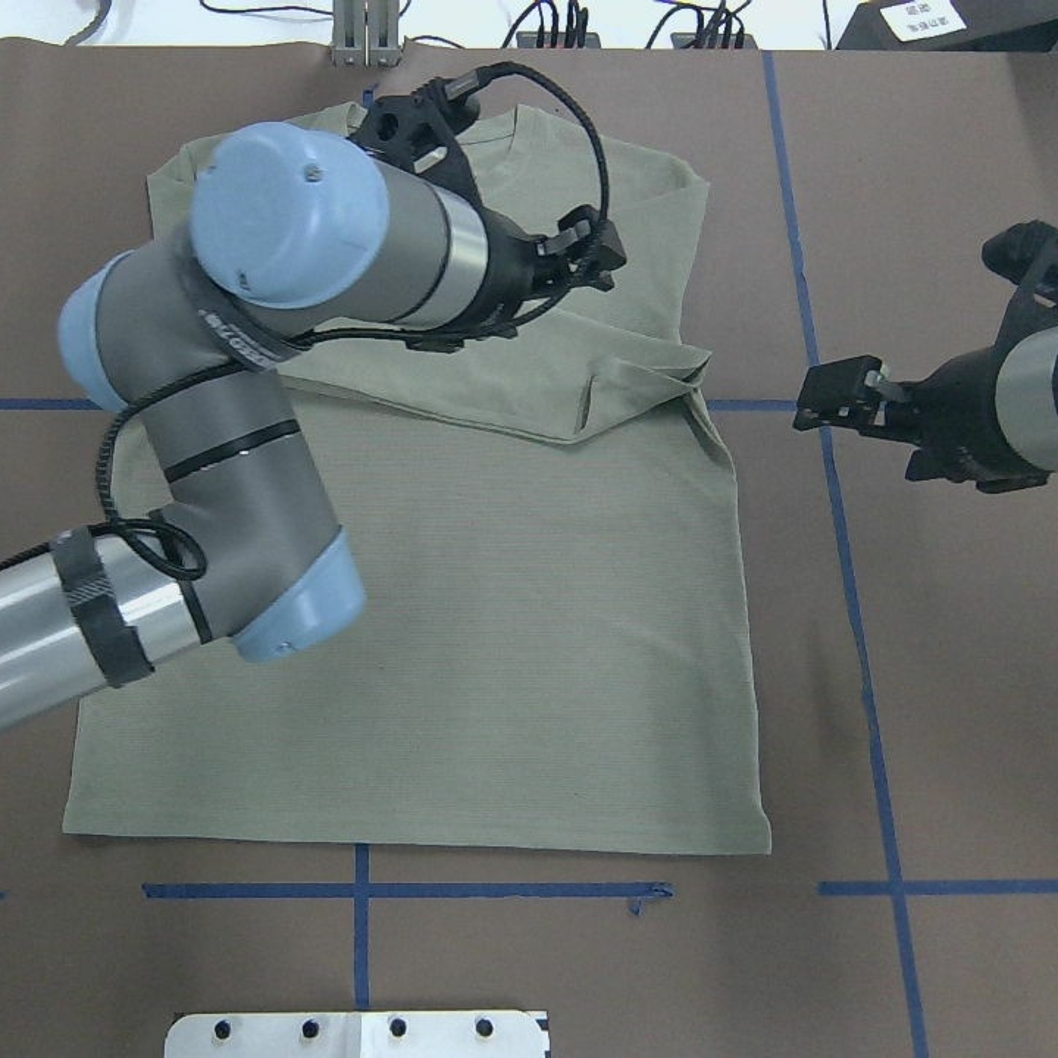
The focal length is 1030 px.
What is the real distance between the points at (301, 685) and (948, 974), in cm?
51.7
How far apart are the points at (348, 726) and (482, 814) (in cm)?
12.1
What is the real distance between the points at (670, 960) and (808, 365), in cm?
51.8
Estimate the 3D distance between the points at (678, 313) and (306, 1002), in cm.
64.8
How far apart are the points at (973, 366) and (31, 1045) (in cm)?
74.3
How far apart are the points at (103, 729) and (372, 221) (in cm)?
49.7
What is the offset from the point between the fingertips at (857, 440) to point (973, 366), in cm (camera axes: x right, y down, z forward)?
-0.7, -2.7, -15.6
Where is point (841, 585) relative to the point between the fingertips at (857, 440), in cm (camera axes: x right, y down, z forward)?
4.2, 10.9, 12.3
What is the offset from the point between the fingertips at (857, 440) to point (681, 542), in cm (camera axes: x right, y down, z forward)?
-8.7, 7.4, 13.2
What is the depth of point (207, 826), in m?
0.766
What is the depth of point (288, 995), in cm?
73.2
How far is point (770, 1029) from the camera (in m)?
0.728
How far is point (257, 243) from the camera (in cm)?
43.2
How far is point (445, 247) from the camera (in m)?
0.507
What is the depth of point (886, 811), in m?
0.783
